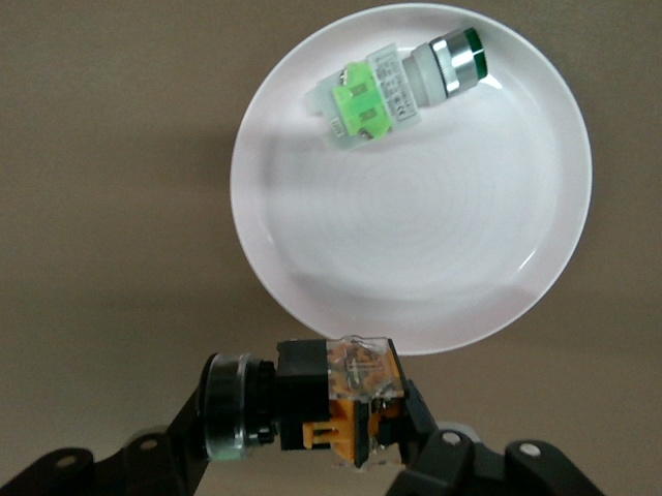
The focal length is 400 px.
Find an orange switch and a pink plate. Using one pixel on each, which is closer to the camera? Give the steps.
Orange switch: pixel (358, 377), depth ≈ 13.0 cm
Pink plate: pixel (415, 259), depth ≈ 23.5 cm
Depths: 13.0 < 23.5
Closer: orange switch
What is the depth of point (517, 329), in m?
0.241
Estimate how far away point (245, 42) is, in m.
0.211
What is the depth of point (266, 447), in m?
0.309
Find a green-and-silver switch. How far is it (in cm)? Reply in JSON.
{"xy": [398, 89], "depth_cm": 18.0}
